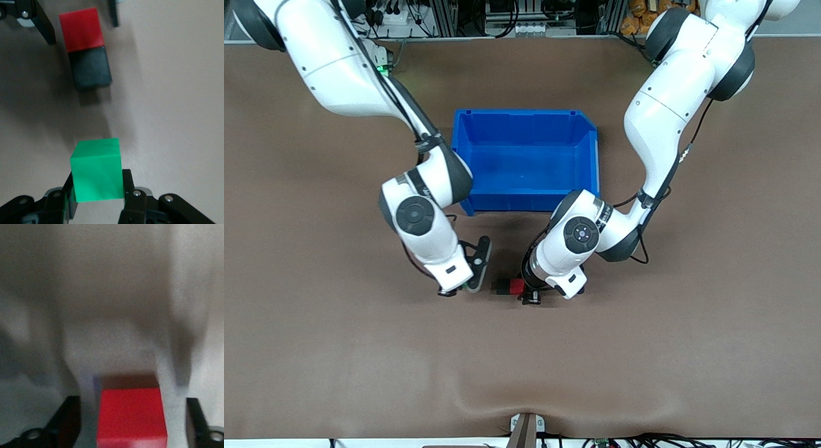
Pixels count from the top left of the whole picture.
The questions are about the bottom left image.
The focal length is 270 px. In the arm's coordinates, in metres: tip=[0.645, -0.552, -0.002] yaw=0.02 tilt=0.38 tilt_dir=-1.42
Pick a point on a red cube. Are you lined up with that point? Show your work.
Red cube: pixel (131, 431)
Going straight down, the gripper lands at: (132, 421)
Offset right in the picture ≈ 0.000 m
Offset up in the picture ≈ 0.024 m, ignoring height (the point only appears below the landing spot because of the viewpoint)
Picture right, in the arm's axes = (cos(yaw), sin(yaw)) = (cos(0.02), sin(0.02)) = (1.000, 0.020)
Picture up, in the arm's axes = (-sin(yaw), cos(yaw)) = (-0.020, 1.000)
Move = offset right · picture right + offset up · picture up = 0.000 · (1.000, 0.020) + 0.024 · (-0.020, 1.000) = (0.000, 0.024) m
New position = tip + move = (0.645, -0.552) + (0.000, 0.024) = (0.645, -0.528) m
Length of the move = √(0.000² + 0.024²) = 0.024 m
Lined up (within 0.02 m)? 0.024 ≥ 0.02, so no
